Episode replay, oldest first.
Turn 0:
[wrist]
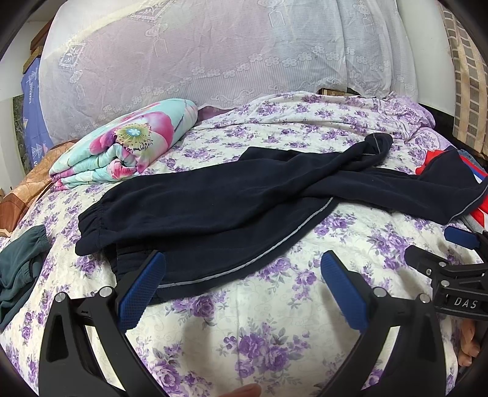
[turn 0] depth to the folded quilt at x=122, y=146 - 32.1 cm.
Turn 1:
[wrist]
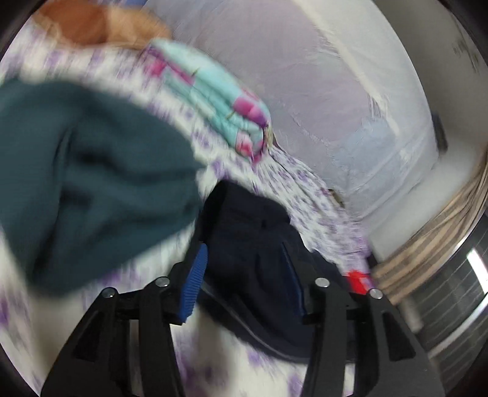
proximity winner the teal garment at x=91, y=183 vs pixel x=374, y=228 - The teal garment at x=91, y=183.
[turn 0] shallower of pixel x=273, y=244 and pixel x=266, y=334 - Pixel x=266, y=334.
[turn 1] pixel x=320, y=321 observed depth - 5.5 cm.
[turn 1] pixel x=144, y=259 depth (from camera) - 11.2 cm.
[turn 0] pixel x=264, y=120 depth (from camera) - 54.1 cm.
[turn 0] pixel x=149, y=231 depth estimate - 18.1 cm.
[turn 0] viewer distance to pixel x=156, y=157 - 38.6 cm.
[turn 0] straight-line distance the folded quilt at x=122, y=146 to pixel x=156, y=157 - 8.5 cm.
